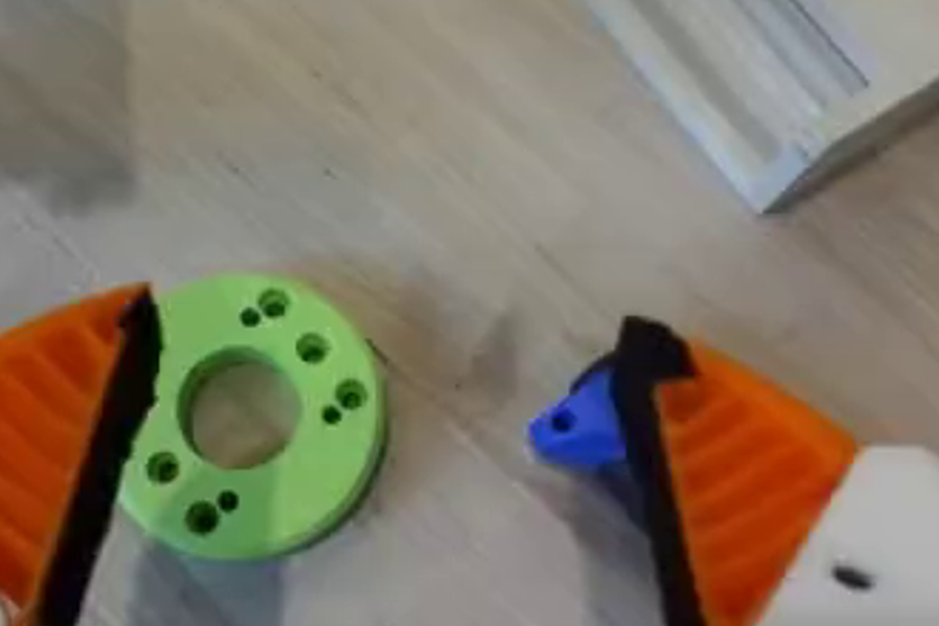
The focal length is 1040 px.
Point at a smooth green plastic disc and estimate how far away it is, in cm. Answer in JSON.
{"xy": [254, 414], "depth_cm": 33.0}
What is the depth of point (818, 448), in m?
0.175
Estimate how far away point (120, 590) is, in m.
0.315
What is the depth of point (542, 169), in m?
0.368
